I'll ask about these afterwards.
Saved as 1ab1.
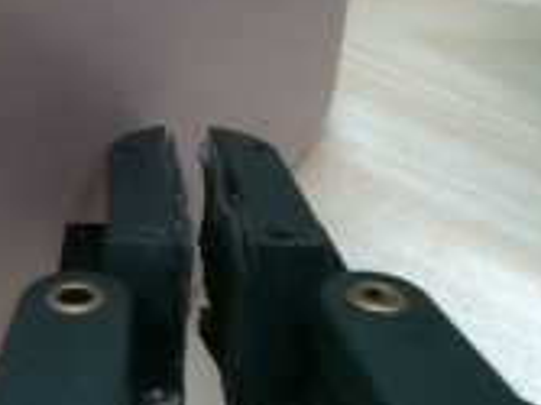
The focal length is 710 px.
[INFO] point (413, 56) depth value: 8 inches
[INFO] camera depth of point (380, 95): 8 inches
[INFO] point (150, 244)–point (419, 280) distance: 4 inches
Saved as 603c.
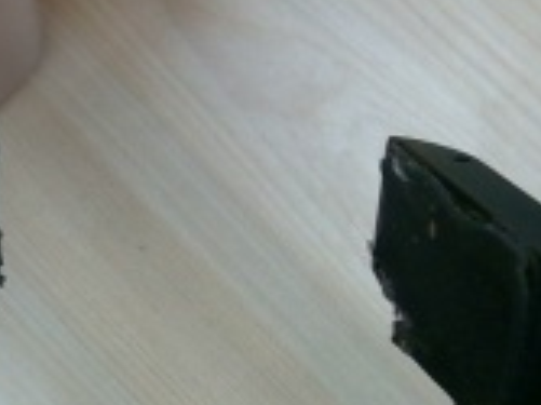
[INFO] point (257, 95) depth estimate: 9 inches
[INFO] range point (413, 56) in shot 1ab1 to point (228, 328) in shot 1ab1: 6 inches
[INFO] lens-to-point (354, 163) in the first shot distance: 8 inches
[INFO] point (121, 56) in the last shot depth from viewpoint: 9 inches
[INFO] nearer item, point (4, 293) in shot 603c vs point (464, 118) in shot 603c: point (4, 293) in shot 603c
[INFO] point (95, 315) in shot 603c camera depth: 8 inches
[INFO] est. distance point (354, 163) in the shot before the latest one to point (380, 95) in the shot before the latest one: 1 inch
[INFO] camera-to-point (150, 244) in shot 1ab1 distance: 3 inches
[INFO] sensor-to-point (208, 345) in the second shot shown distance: 9 inches
